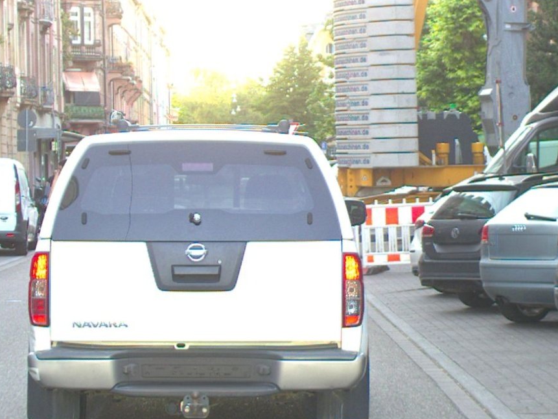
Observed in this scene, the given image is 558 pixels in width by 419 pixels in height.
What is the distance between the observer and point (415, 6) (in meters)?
41.2

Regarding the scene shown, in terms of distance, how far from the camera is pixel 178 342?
36.5 ft

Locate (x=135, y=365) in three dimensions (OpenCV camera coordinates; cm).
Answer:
(-72, 77, 1109)

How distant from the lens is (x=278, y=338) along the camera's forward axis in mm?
11153

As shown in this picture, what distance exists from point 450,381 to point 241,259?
18.2 ft

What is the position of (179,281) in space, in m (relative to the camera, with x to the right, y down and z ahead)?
(-0.50, 0.36, 11.08)

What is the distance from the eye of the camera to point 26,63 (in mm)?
76558

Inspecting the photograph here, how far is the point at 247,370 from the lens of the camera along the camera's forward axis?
11.1m

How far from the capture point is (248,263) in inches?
437

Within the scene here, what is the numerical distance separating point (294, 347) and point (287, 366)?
155 millimetres

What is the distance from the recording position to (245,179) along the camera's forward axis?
11.4 metres

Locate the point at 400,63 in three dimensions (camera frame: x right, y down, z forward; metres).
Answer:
(2.27, -2.72, 41.49)

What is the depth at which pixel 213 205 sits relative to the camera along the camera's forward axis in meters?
12.6

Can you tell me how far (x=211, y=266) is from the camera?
11.1 metres

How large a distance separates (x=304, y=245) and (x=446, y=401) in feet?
12.9
